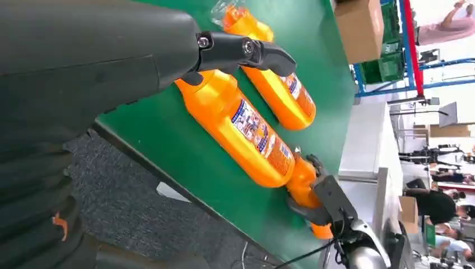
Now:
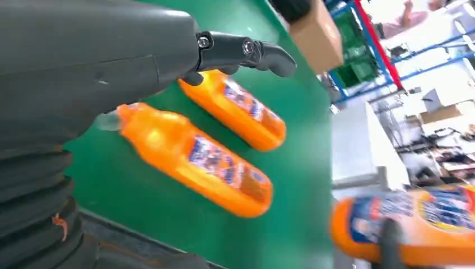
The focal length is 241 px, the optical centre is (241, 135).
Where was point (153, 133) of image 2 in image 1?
[205, 88]
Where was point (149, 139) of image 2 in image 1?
[200, 93]
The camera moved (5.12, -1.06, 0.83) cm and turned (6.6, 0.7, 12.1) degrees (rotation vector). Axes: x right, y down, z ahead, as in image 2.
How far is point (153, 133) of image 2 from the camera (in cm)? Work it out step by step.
Match in image 1: (205, 88)
Lens distortion: small
Corrected for the turn = (205, 88) rotated by (-6.6, -0.7, -12.1) degrees = (196, 125)
Disparity in x = 196 - 153 = 43 px
Pixels from centre = 196 - 241 = -45 px
Depth = (focal length * move right - pixels from centre * move ahead) / disparity = (241 * 5.12 - (-45) * 0.83) / 43 = (1233.92 - (-37.35)) / 43 = 1271.27 / 43 = 29.6 cm
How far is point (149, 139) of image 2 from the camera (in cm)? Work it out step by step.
Match in image 1: (200, 93)
Lens distortion: small
Corrected for the turn = (200, 93) rotated by (-6.6, -0.7, -12.1) degrees = (193, 131)
Disparity in x = 193 - 149 = 44 px
Pixels from centre = 193 - 241 = -48 px
Depth = (focal length * move right - pixels from centre * move ahead) / disparity = (241 * 5.12 - (-48) * 0.83) / 44 = (1233.92 - (-39.84)) / 44 = 1273.76 / 44 = 28.9 cm
